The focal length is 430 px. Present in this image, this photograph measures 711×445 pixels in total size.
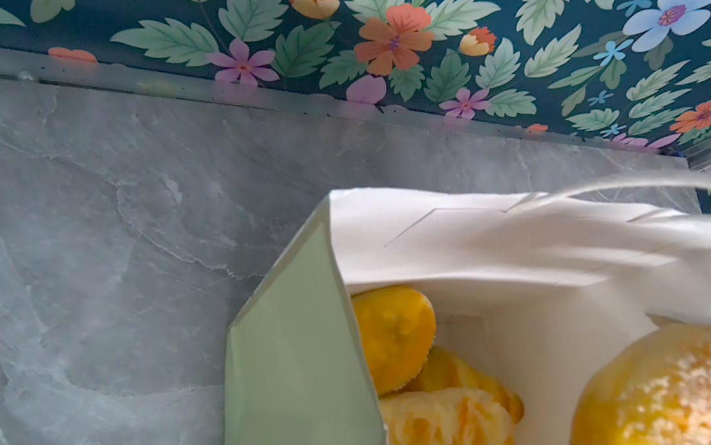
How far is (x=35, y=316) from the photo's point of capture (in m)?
0.315

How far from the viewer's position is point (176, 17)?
367 mm

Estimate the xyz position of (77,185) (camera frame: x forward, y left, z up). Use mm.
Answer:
(349, 205, 25)

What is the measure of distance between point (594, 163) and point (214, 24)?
0.491m

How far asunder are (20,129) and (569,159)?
1.868 ft

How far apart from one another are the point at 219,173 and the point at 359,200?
11.56 inches

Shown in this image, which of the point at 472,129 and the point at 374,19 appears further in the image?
the point at 472,129

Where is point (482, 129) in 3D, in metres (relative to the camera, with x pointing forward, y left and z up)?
(0.514, -0.153, 0.104)

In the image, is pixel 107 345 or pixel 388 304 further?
pixel 107 345

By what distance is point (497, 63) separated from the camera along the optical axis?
44.7 cm

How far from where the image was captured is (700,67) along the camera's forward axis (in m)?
0.484

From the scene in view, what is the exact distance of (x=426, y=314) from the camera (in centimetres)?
25.6

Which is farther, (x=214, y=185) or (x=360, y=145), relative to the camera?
(x=360, y=145)

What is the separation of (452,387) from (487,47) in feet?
1.014

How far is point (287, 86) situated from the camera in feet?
1.486

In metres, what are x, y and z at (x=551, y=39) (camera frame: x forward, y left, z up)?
(0.424, -0.195, 0.169)

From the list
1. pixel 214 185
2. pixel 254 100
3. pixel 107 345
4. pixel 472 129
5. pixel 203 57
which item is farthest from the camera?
pixel 472 129

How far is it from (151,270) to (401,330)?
0.675 feet

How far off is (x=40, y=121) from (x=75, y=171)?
0.140 ft

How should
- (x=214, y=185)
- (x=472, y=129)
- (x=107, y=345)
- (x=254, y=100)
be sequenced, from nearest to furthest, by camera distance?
(x=107, y=345) < (x=214, y=185) < (x=254, y=100) < (x=472, y=129)

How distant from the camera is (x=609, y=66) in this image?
1.543 ft

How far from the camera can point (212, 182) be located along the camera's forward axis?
1.262 feet

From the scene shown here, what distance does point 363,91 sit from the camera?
469mm
